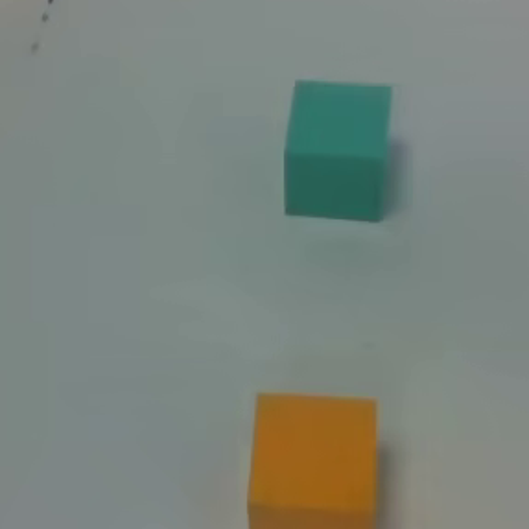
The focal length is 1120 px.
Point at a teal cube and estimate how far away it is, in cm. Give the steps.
Pixel: (338, 150)
Edges: (334, 218), (340, 84)
Size in pixels = √((340 - 334)² + (218 - 84)²) = 134 px
True size ≈ 5.5 cm
Distance from the camera = focal length · true size / size in pixels = 1120 · 5.5 / 134 = 46.0 cm
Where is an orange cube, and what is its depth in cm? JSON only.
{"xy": [314, 474], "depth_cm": 35.6}
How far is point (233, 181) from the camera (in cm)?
48.3
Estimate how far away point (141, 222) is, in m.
0.469
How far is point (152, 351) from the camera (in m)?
0.429
